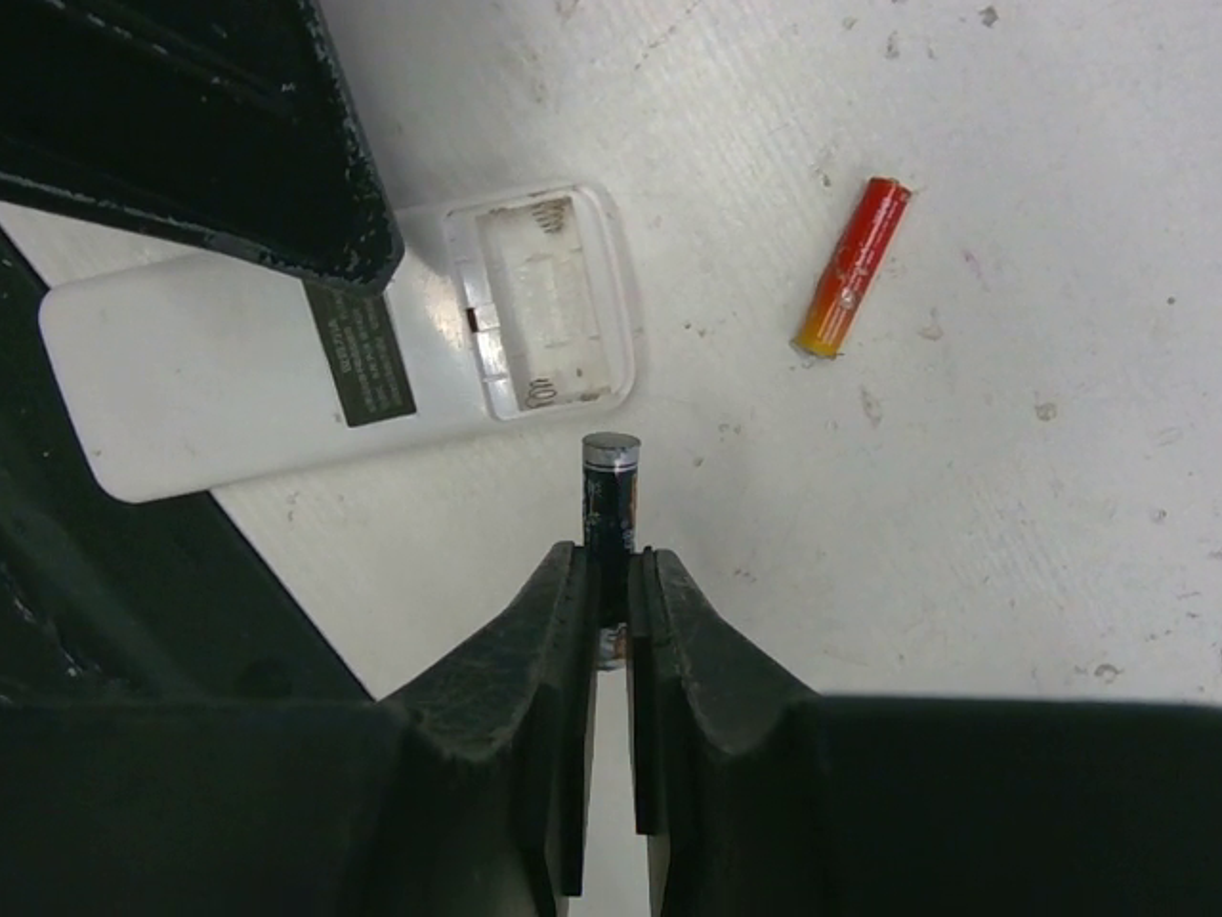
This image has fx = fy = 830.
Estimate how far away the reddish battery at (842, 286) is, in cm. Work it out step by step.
Actual span: about 4.2 cm
Edge pixels: (812, 352), (894, 179)
Span in pixels = sqrt((894 - 812)^2 + (352 - 179)^2) = 191 px
Depth = focal length * actual span / span in pixels = 830 * 4.2 / 191 = 18.3 cm
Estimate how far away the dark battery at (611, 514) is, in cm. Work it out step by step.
Actual span: about 3.3 cm
Edge pixels: (611, 432), (611, 627)
Span in pixels = 627 - 432 = 195 px
Depth = focal length * actual span / span in pixels = 830 * 3.3 / 195 = 14.0 cm
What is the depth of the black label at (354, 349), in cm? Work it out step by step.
Actual span: about 1.6 cm
Edge pixels: (327, 358), (393, 338)
Span in pixels = sqrt((393 - 327)^2 + (358 - 338)^2) = 69 px
Depth = focal length * actual span / span in pixels = 830 * 1.6 / 69 = 19.2 cm
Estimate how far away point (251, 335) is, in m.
0.19
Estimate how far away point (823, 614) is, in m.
0.22
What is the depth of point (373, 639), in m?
0.23
